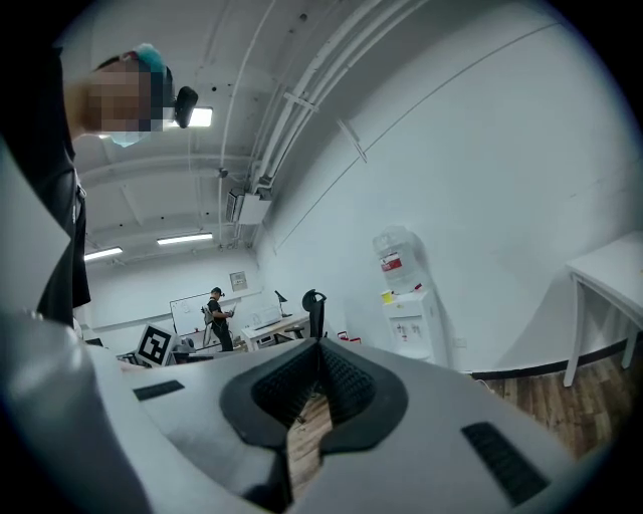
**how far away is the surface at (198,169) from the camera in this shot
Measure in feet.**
Looking through the camera, the surface at (198,169) is about 5.9 ft away.

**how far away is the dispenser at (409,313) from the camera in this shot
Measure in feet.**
Looking through the camera, the dispenser at (409,313) is about 2.8 ft away.

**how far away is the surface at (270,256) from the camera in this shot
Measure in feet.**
Looking through the camera, the surface at (270,256) is about 11.5 ft away.

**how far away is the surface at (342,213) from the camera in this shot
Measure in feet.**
Looking through the camera, the surface at (342,213) is about 5.2 ft away.

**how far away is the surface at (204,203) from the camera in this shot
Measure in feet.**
Looking through the camera, the surface at (204,203) is about 8.8 ft away.

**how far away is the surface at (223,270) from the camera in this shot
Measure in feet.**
Looking through the camera, the surface at (223,270) is about 13.0 ft away.

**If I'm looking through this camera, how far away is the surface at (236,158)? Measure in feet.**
Along the camera's viewing axis, the surface at (236,158) is 6.5 ft out.

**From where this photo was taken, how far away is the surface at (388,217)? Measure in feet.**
Seen from the camera, the surface at (388,217) lies at a depth of 3.9 ft.

